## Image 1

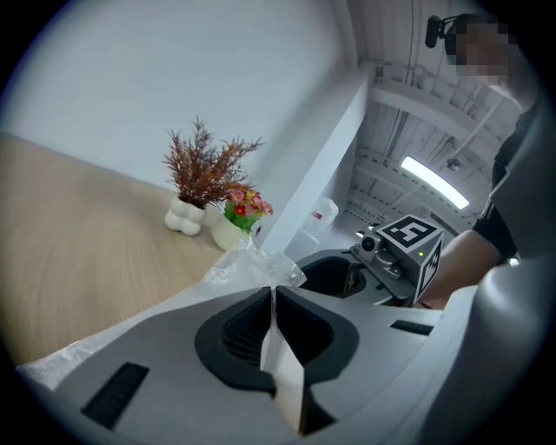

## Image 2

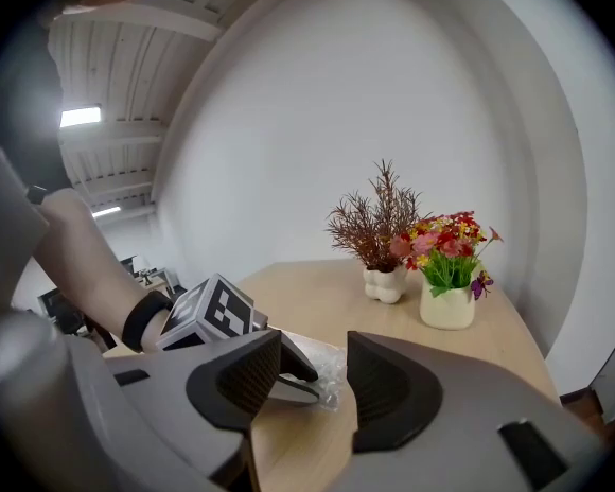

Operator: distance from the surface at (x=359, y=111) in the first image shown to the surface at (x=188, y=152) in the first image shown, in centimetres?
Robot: The Euclidean distance from the surface at (x=359, y=111) in the first image shown to the surface at (x=188, y=152) in the first image shown measures 168.1 cm.
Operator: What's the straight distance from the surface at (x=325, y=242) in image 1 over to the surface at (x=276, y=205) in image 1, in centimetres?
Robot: Taking depth into account, the surface at (x=325, y=242) in image 1 and the surface at (x=276, y=205) in image 1 are 415.4 cm apart.
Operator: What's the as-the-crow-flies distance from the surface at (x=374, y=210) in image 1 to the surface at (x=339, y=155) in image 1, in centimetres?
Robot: Measured point to point, the surface at (x=374, y=210) in image 1 and the surface at (x=339, y=155) in image 1 are 395.1 cm apart.
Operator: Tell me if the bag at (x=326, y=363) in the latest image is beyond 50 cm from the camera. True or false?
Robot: False
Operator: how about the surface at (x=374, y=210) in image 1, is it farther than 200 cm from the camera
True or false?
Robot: True
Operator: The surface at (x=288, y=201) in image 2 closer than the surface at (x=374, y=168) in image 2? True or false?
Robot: False
